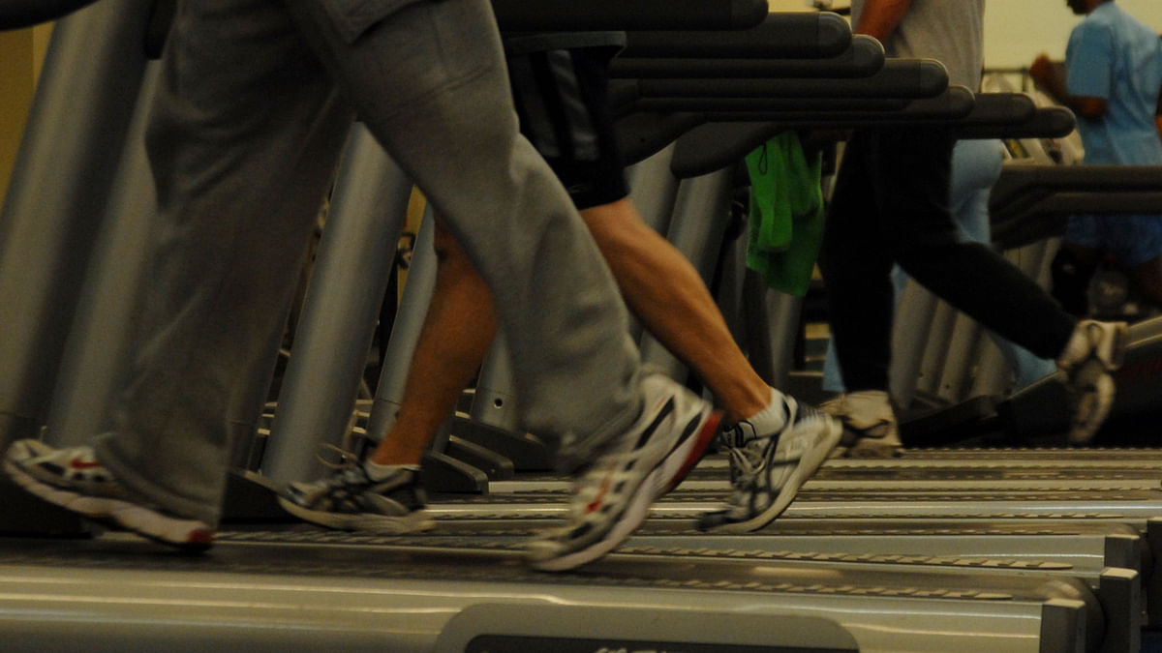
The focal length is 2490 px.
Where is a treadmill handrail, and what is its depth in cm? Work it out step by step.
Position in the image: (815, 87)
Edges: (614, 82), (946, 80)
Apparent span = √((946 - 614)² + (82 - 80)²) = 332 px
Actual span ≈ 57.1 cm
Distance from the camera = focal length × actual span / apparent span = 2490 × 57.1 / 332 = 428.2 cm
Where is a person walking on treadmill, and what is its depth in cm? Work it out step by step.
Position in the image: (643, 283)
Edges: (411, 530), (620, 38)
Apparent span = √((620 - 411)² + (530 - 38)²) = 535 px
Actual span ≈ 73.3 cm
Distance from the camera = focal length × actual span / apparent span = 2490 × 73.3 / 535 = 341.2 cm
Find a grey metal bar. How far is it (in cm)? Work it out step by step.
Position in the image: (108, 296)
Edges: (74, 443), (157, 67)
Apparent span = √((157 - 74)² + (443 - 67)²) = 385 px
Actual span ≈ 54.7 cm
Distance from the camera = focal length × actual span / apparent span = 2490 × 54.7 / 385 = 353.8 cm
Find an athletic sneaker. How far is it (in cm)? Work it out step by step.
Position in the image: (629, 477)
Edges: (548, 570), (699, 398)
Apparent span = √((699 - 548)² + (570 - 398)²) = 229 px
Actual span ≈ 25.7 cm
Distance from the camera = focal length × actual span / apparent span = 2490 × 25.7 / 229 = 279.4 cm
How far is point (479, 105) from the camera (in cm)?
269.4
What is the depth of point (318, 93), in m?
2.919
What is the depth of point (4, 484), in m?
3.081
